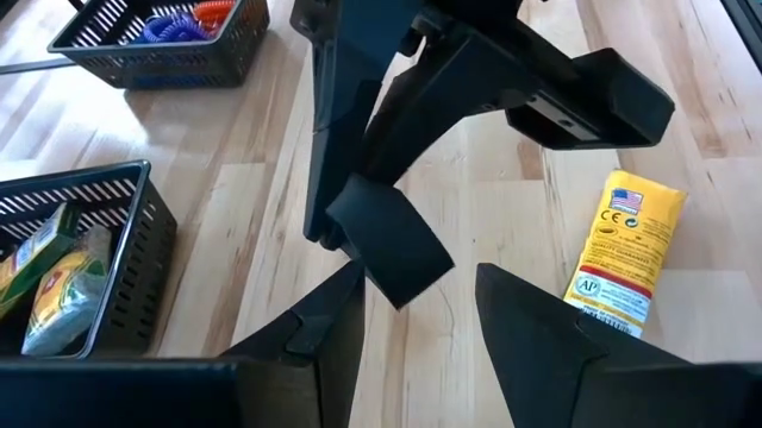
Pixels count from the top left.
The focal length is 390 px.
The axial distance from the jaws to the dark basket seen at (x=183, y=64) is 22.4cm.
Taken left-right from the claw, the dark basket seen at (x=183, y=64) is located 16.7cm to the left.
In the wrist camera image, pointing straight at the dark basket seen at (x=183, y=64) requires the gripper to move up.
